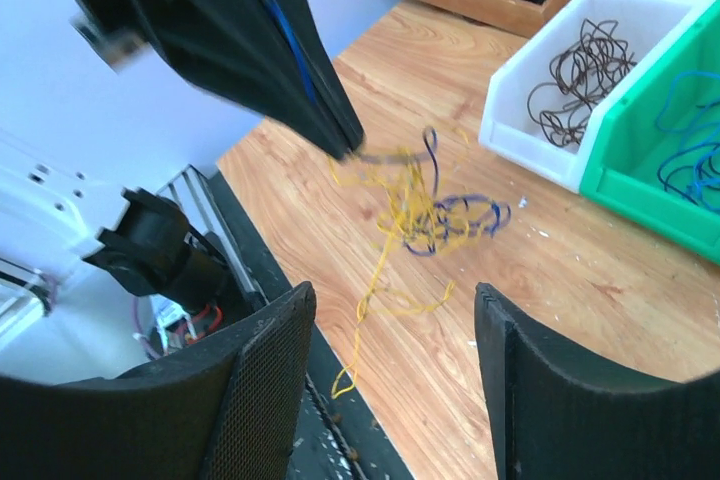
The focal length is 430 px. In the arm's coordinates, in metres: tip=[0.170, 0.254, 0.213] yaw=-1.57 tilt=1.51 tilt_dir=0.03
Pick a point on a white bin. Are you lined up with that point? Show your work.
White bin: at (656, 20)
Spot straight below the gripper: (519, 427)
Offset right in the picture ≈ 0.181 m
Offset up in the picture ≈ 0.307 m
Picture right, in the arm's axes = (cos(yaw), sin(yaw)) = (cos(-1.57), sin(-1.57)) = (0.001, -1.000)
Picture up, in the arm's axes = (-sin(yaw), cos(yaw)) = (1.000, 0.001)
Move = offset right · picture right + offset up · picture up = 0.181 · (0.001, -1.000) + 0.307 · (1.000, 0.001) = (0.307, -0.181) m
New position = tip + move = (0.170, 0.254) + (0.307, -0.181) = (0.477, 0.073) m
Length of the move = √(0.307² + (-0.181)²) = 0.356 m
Lined up (within 0.02 m)? 0.356 ≥ 0.02, so no
